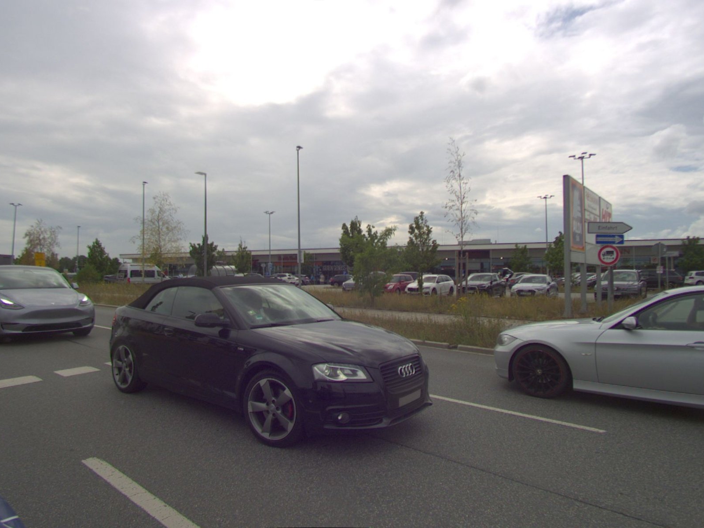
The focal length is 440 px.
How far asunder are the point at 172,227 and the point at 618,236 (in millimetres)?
27158

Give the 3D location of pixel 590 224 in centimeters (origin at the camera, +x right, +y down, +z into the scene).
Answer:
(698, -113, 1342)

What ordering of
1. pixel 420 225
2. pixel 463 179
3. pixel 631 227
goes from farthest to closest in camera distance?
pixel 420 225 > pixel 463 179 > pixel 631 227

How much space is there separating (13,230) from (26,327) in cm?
5757

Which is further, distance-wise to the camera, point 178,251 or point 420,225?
point 178,251

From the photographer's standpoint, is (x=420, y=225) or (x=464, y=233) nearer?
(x=464, y=233)

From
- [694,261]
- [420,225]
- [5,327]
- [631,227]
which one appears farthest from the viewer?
[694,261]

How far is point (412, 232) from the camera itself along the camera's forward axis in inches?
994

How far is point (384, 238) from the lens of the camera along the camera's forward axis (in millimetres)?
18803

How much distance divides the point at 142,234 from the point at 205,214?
774 cm

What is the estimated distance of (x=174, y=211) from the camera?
1221 inches

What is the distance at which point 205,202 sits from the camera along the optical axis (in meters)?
25.2

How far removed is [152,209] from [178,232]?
2464 mm

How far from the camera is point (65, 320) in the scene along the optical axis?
8798 mm

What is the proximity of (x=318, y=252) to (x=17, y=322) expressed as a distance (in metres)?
70.4

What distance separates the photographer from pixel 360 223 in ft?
92.6

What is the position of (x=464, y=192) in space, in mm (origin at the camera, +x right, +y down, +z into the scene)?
(4427, -2750, 17751)

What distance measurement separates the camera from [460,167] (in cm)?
1781

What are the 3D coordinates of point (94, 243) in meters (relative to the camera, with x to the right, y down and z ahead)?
(-27.24, -2.06, 44.73)

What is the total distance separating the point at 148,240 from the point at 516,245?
55574 millimetres

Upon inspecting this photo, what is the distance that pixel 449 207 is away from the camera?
1814cm

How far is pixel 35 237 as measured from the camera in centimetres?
3964

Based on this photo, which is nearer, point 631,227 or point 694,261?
point 631,227
